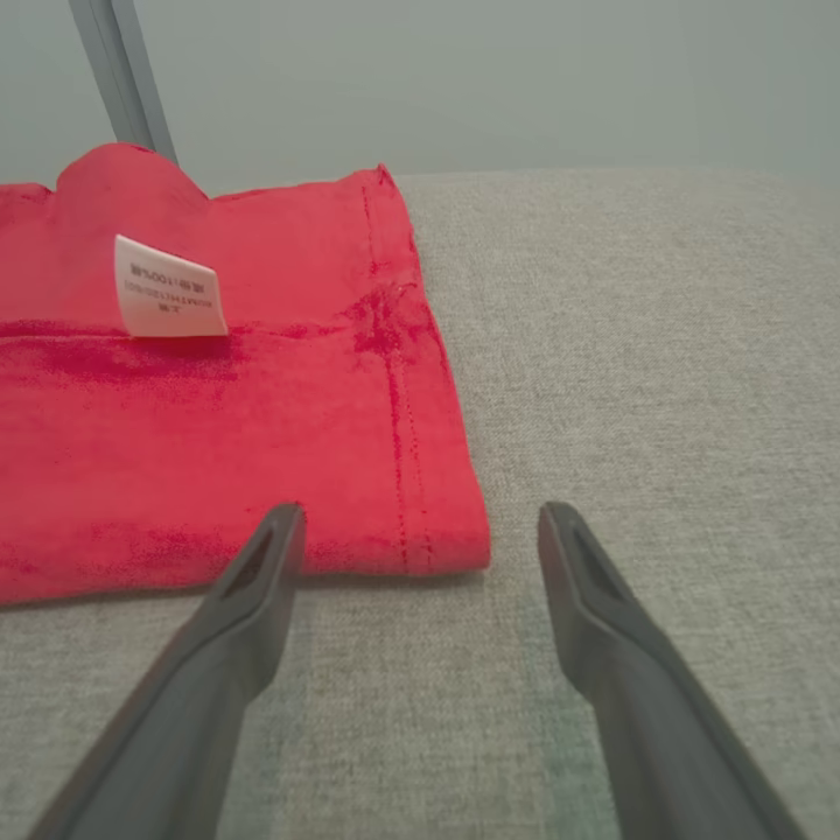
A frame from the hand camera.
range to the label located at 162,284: 14.3 cm
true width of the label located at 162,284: 2.4 cm
